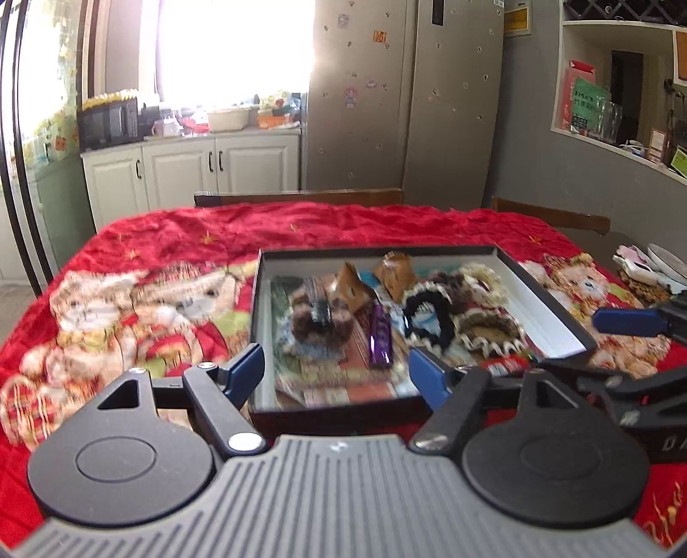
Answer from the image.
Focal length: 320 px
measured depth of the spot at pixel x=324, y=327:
0.253 m
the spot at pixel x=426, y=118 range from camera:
1.279 m
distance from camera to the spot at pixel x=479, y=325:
0.308 m
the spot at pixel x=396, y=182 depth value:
1.420 m
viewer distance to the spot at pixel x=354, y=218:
0.557 m
